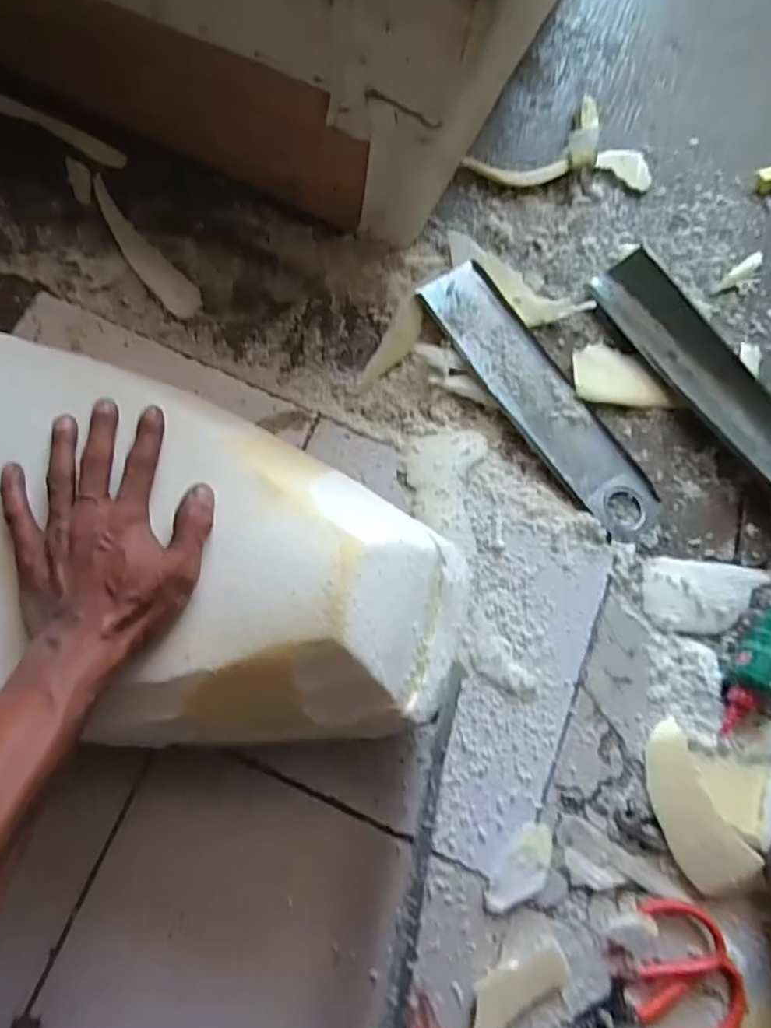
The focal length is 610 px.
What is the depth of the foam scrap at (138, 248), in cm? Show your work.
Edge pixels: (93, 191), (198, 314)
True size ≈ 16.5 cm
Size in the image = sqrt((198 - 93)^2 + (314 - 191)^2) = 162 px
Distance = focal length * true size / size in the image = 610 * 16.5 / 162 = 62.1 cm
